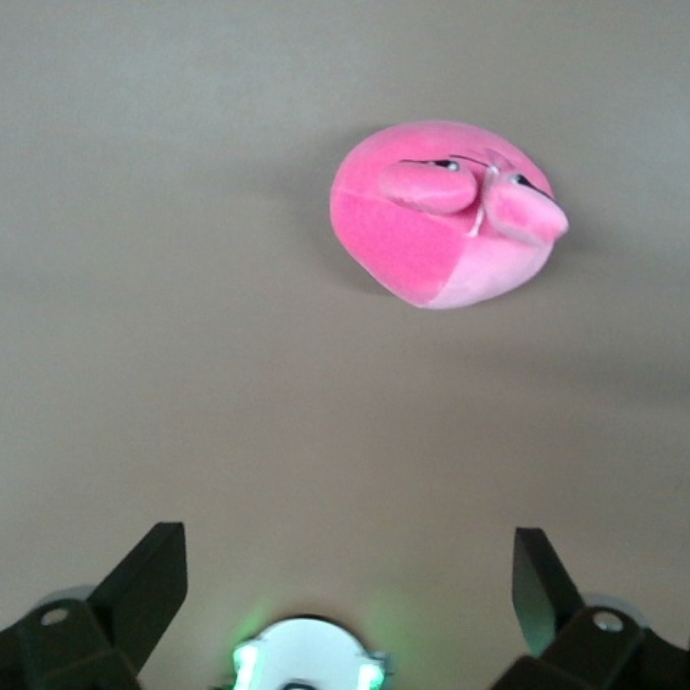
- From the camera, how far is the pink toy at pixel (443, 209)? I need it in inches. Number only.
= 14.6
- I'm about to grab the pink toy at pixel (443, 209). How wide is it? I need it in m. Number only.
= 0.160
